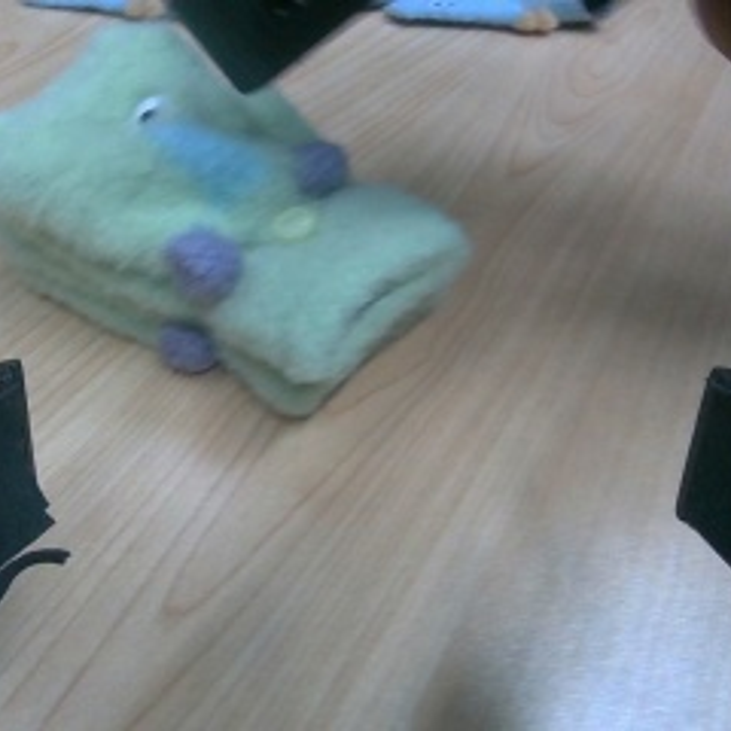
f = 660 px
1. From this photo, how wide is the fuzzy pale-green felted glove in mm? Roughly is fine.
102
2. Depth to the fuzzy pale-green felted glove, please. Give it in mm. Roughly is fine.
154
